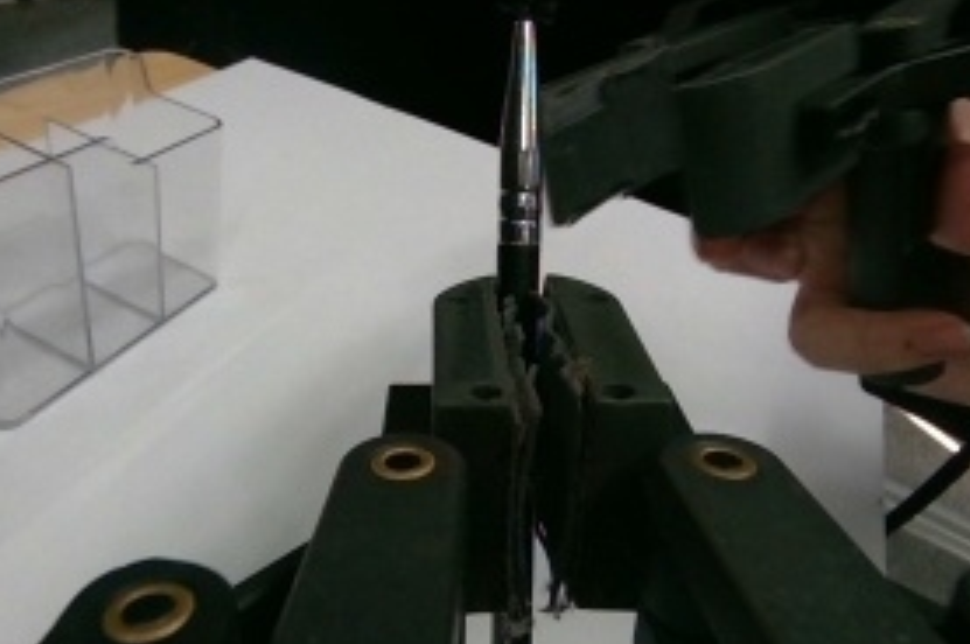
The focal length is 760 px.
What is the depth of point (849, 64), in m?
0.125
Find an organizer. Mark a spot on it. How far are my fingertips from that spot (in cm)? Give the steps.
Where the fingertips would meet: at (513, 369), depth ≈ 11.4 cm
Organizer: at (33, 187), depth ≈ 25.0 cm
Forward = object depth − fingertip depth = 25.0 − 11.4 = 13.6 cm
Right of the fingertips ≈ -14.7 cm
Down from the fingertips ≈ -5.1 cm
Total distance = √(forward² + right² + down²) = √(13.6² + (-14.7)² + (-5.1)²) = 20.7 cm
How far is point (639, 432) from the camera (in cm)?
7.9
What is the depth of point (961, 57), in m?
0.122
